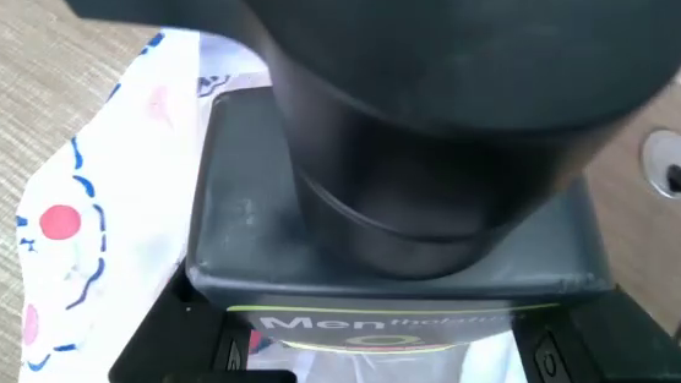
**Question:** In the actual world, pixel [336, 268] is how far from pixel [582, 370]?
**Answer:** 2.0 inches

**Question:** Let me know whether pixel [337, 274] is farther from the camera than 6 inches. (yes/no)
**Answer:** no

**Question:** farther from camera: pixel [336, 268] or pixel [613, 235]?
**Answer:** pixel [613, 235]

